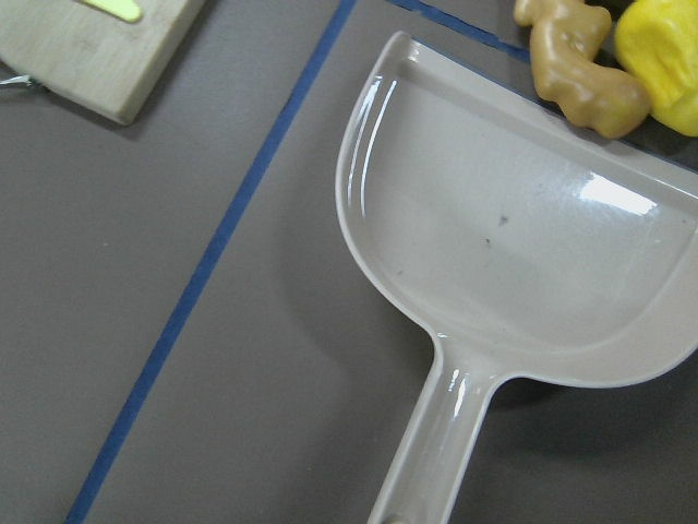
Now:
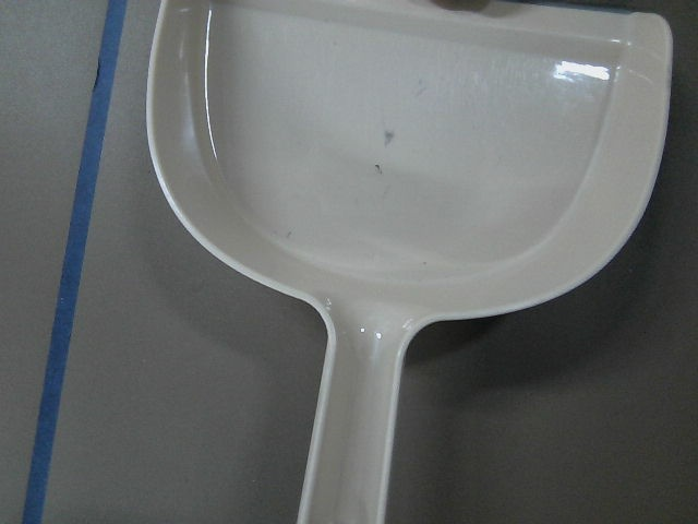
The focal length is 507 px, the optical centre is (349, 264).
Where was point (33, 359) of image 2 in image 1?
[162, 307]
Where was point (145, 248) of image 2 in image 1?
[282, 247]
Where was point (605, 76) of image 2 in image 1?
[689, 227]
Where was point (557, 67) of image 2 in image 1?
[652, 207]
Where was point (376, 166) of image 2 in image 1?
[487, 240]
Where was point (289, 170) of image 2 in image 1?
[416, 222]
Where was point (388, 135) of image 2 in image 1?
[503, 219]
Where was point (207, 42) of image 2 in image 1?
[382, 104]
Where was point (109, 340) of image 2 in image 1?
[229, 311]
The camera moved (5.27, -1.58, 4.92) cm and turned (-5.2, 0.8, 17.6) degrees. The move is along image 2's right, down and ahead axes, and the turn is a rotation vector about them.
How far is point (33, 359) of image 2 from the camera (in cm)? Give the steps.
Match in image 1: (162, 307)
Lens distortion: small
With the camera's turn undone = (162, 307) rotated by (5.2, -0.8, -17.6) degrees = (170, 317)
Disparity in x = 170 - 33 = 137 px
Pixels from centre = 170 - 349 = -179 px
Depth = (focal length * move right - pixels from centre * move ahead) / disparity = (507 * 5.27 - (-179) * 4.92) / 137 = (2671.89 - (-880.68)) / 137 = 3552.57 / 137 = 25.9 cm
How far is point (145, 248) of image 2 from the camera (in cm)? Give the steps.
Match in image 1: (282, 247)
Lens distortion: small
With the camera's turn undone = (282, 247) rotated by (5.2, -0.8, -17.6) degrees = (265, 224)
Disparity in x = 265 - 145 = 120 px
Pixels from centre = 265 - 349 = -84 px
Depth = (focal length * move right - pixels from centre * move ahead) / disparity = (507 * 5.27 - (-84) * 4.92) / 120 = (2671.89 - (-413.28)) / 120 = 3085.17 / 120 = 25.7 cm
